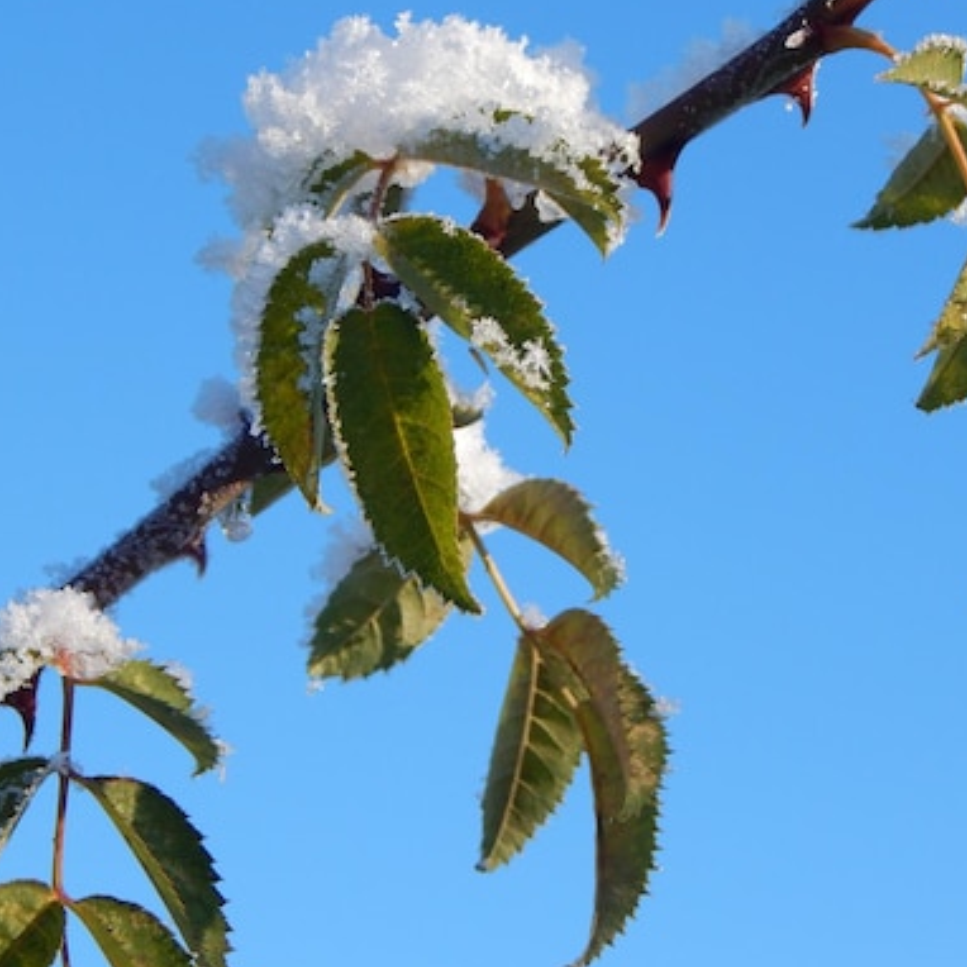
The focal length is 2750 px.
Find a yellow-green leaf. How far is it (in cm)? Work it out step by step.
Position in the image: (398, 441)
Edge pixels: (363, 310), (461, 608)
Apparent size = sqrt((461 - 363)^2 + (608 - 310)^2) = 314 px
Actual size ≈ 3.0 cm
Distance = focal length * actual size / apparent size = 2750 * 3.0 / 314 = 26.3 cm
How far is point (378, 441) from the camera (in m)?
0.258
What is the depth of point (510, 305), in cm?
26.1
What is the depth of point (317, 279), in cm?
26.3
